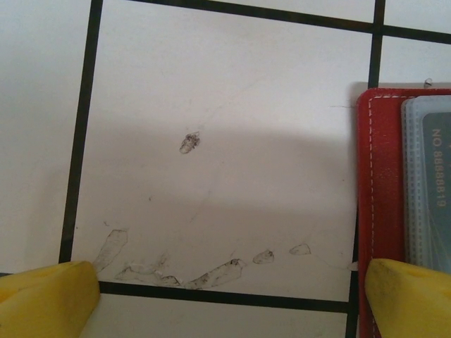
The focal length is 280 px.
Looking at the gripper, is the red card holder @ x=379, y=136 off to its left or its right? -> right
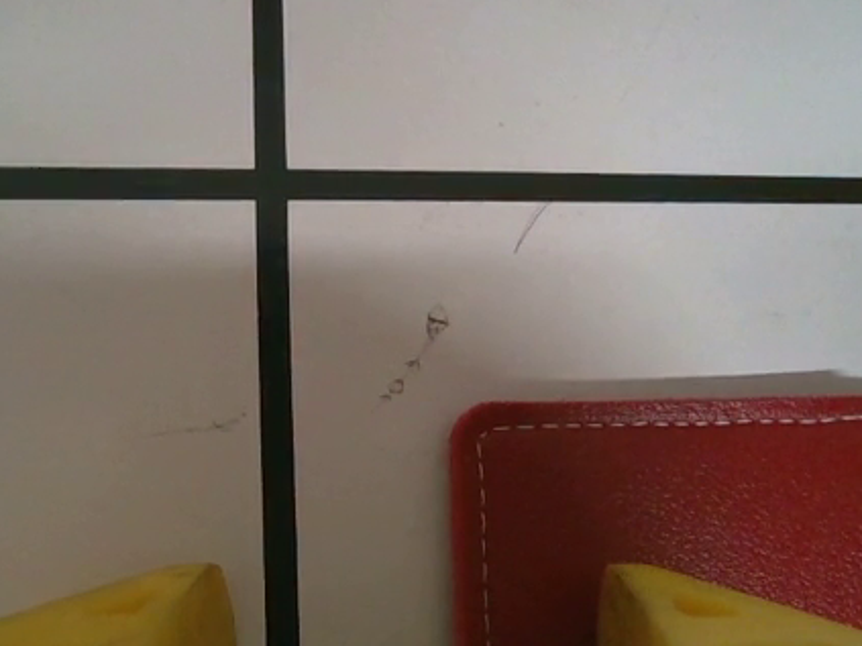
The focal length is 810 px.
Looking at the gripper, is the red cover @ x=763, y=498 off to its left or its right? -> right
